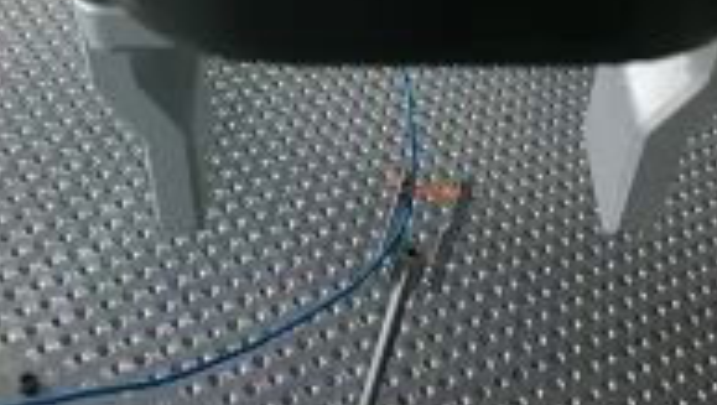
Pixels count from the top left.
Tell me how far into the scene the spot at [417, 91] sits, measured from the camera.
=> Roughly 0.823 m from the viewpoint.
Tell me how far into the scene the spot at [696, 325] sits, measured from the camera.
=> Roughly 0.693 m from the viewpoint.
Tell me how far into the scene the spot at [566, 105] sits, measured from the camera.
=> Roughly 0.843 m from the viewpoint.
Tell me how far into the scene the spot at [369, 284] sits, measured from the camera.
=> Roughly 0.665 m from the viewpoint.
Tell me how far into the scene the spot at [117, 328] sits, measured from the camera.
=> Roughly 0.604 m from the viewpoint.
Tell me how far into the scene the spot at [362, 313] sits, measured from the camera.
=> Roughly 0.646 m from the viewpoint.
